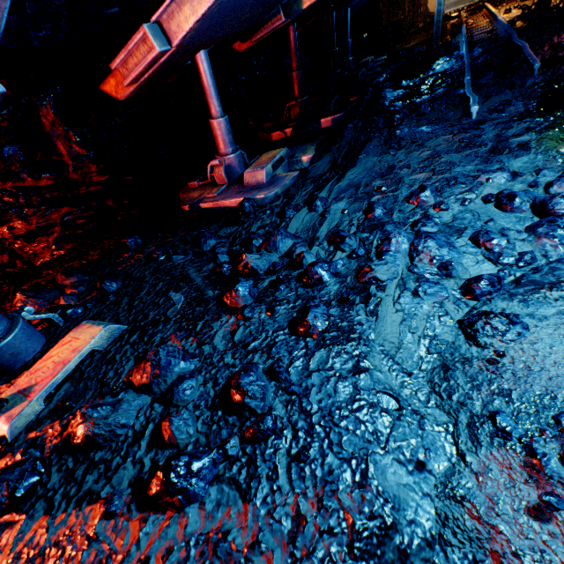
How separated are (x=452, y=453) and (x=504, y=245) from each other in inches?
54.1

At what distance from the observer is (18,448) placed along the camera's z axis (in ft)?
4.99

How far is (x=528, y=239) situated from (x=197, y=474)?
2342 mm

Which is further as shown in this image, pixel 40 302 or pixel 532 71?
pixel 532 71

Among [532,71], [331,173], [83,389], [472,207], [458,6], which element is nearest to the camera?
[83,389]

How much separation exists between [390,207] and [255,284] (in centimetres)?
150

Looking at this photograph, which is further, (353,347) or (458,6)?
(458,6)

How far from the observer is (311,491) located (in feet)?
3.50

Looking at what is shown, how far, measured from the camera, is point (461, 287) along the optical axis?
1.70 m

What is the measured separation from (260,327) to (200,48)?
3273 millimetres

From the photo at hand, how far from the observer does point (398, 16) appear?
1585 centimetres

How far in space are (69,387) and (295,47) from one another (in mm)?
6437

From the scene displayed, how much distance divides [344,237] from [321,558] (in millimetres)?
1901

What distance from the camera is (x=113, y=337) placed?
6.71ft

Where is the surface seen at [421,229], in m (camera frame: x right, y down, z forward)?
(1.07, -0.40, 2.16)

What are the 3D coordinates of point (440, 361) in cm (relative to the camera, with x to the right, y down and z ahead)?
(79, 40, 140)

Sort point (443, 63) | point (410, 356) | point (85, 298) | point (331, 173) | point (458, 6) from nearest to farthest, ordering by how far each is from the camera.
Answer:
point (410, 356) → point (85, 298) → point (331, 173) → point (443, 63) → point (458, 6)

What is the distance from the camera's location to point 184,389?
1.50 meters

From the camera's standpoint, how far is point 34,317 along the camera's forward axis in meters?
2.20

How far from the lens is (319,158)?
4195 mm

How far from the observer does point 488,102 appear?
3904 mm

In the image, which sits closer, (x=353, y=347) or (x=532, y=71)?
(x=353, y=347)

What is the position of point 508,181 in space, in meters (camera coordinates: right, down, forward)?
(1.92, -0.86, 2.39)
